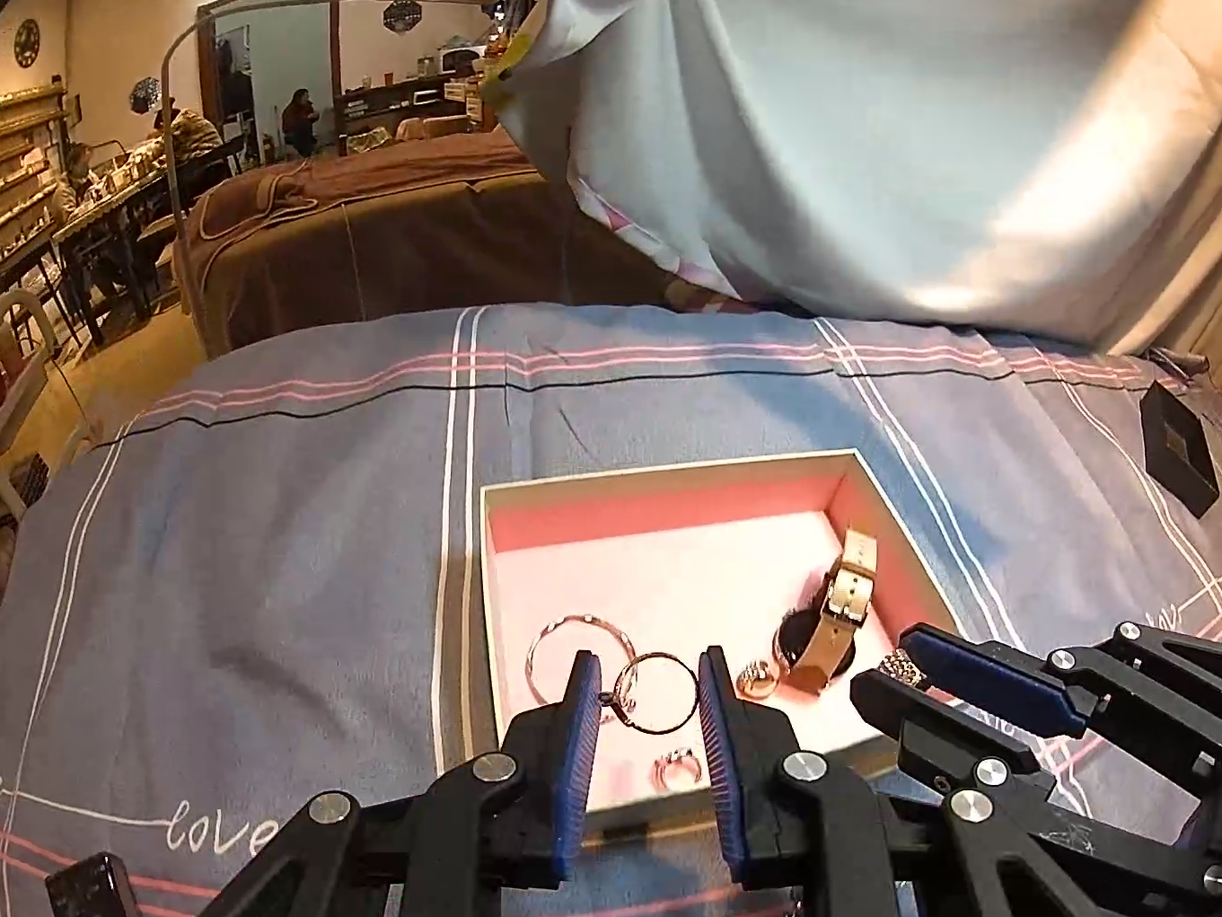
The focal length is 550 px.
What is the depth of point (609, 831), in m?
0.195
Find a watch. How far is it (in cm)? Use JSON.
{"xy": [843, 597], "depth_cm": 21.6}
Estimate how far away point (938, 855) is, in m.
0.061
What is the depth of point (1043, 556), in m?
0.321
